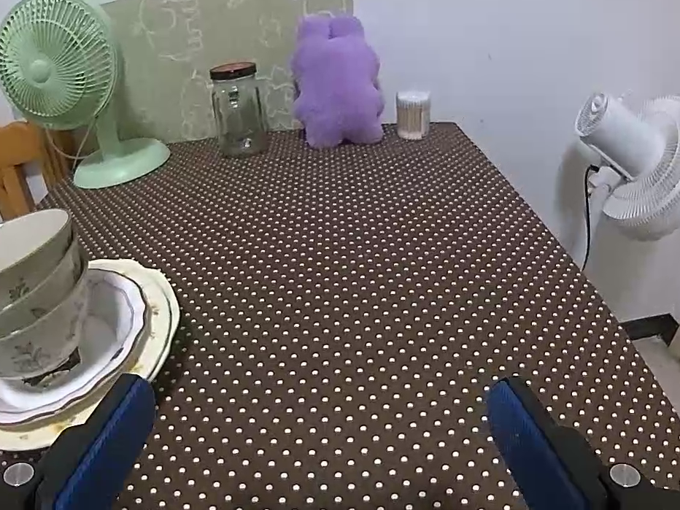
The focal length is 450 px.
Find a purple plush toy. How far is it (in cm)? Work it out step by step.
Position in the image: (333, 64)
Endpoints: (295, 82), (377, 78)
Size in pixels = √((377 - 295)² + (82 - 78)²) = 82 px
Actual size ≈ 12.6 cm
Distance = focal length · actual size / size in pixels = 450 · 12.6 / 82 = 69.1 cm
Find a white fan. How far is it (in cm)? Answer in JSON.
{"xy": [661, 156], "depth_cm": 59.8}
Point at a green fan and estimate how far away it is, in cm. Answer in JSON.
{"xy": [58, 54], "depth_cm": 47.8}
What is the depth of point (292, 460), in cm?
25.6
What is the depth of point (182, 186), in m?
0.606
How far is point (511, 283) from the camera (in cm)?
38.2
